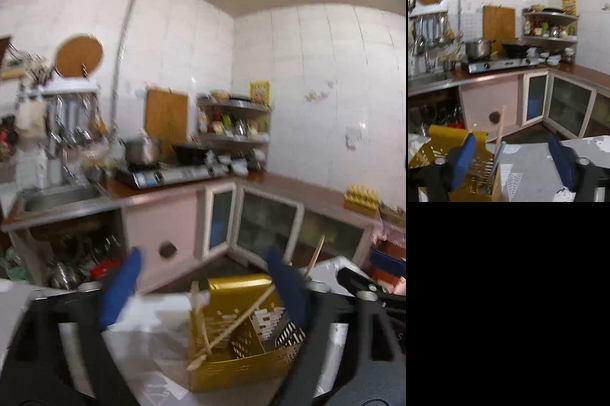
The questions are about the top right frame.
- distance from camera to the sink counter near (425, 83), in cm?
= 92.1
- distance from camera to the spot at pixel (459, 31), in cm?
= 125.4
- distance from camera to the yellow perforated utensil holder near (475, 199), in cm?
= 15.4
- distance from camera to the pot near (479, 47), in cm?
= 111.1
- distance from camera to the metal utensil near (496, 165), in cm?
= 19.2
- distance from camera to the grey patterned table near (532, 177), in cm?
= 29.5
